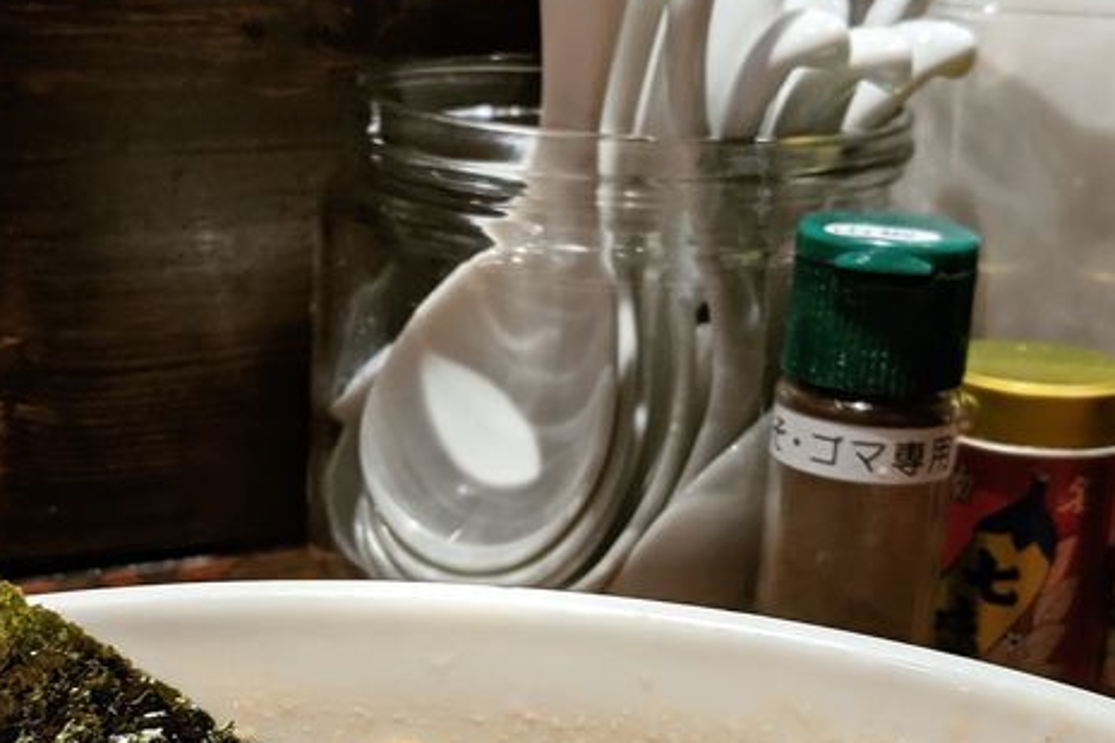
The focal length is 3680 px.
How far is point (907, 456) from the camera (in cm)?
61.6
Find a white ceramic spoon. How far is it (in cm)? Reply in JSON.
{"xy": [540, 284], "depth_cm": 66.1}
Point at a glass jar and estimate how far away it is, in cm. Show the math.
Location: (562, 269)
Opposite edges: (317, 379), (905, 159)
Size in pixels = sqrt((905 - 317)^2 + (379 - 159)^2) = 628 px
Actual size ≈ 11.4 cm
Distance from the camera = focal length * actual size / size in pixels = 3680 * 11.4 / 628 = 66.8 cm
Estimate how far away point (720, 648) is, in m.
0.577
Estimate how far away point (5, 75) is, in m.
0.693
